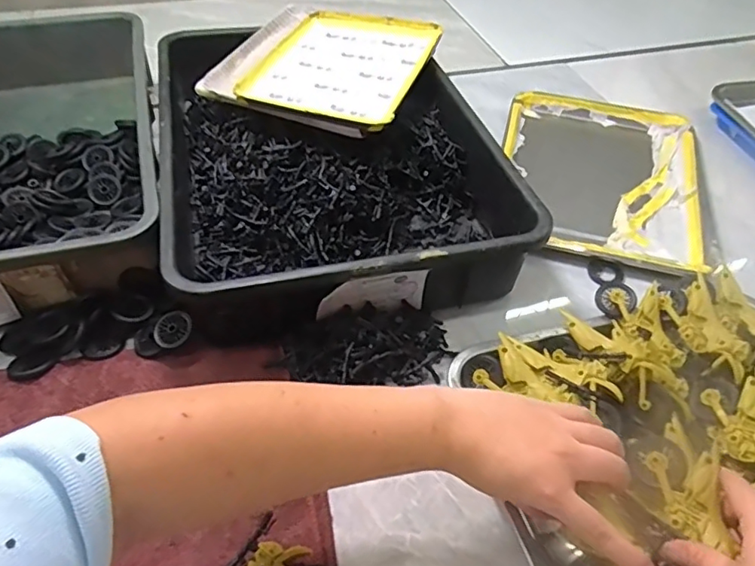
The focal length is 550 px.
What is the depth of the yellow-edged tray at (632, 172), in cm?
74.7
